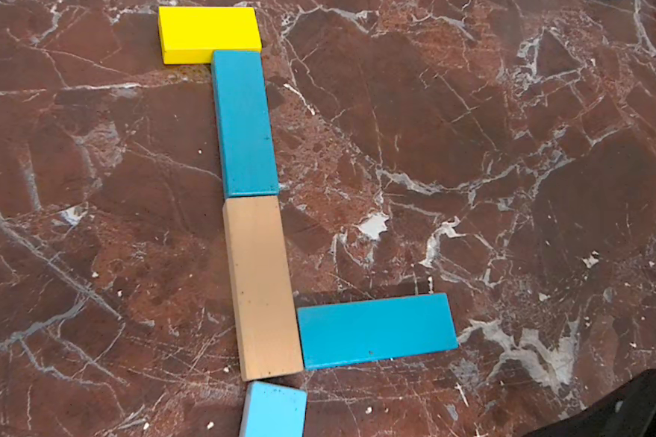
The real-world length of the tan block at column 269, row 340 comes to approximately 0.09 meters.
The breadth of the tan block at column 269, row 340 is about 0.03 meters.
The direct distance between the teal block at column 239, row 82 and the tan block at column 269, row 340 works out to 0.14 meters.
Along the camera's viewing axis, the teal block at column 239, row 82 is 0.30 meters out.
